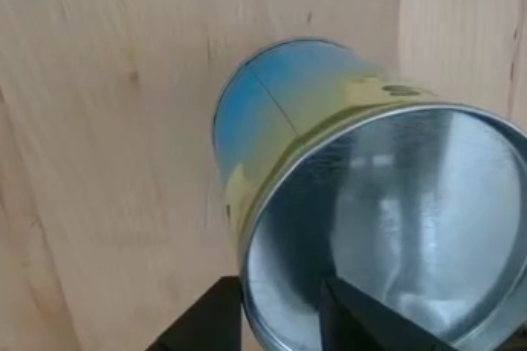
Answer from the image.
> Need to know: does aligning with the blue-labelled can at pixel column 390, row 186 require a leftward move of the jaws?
no
